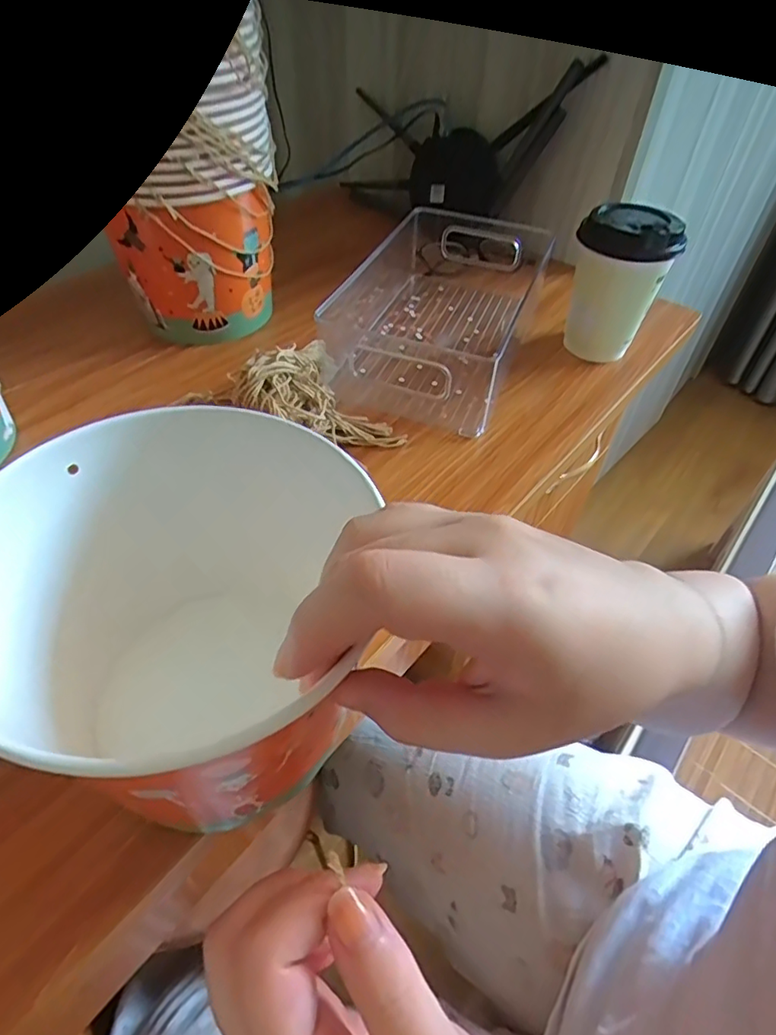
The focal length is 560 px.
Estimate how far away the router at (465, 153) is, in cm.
66.4
